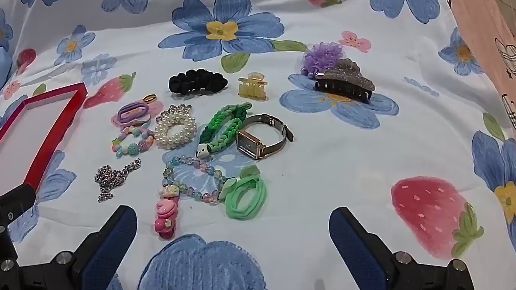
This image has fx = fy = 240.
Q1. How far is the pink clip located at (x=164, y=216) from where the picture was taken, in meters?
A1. Depth: 0.191 m.

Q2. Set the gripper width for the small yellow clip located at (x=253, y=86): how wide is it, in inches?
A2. I'd estimate 1.5 in.

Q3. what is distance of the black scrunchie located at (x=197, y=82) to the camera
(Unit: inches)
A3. Somewhere near 13.4 in.

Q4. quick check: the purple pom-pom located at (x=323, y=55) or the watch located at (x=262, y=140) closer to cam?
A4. The watch is nearer the lens.

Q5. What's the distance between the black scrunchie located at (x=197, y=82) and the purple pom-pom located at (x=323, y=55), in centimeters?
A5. They're about 21.2 cm apart.

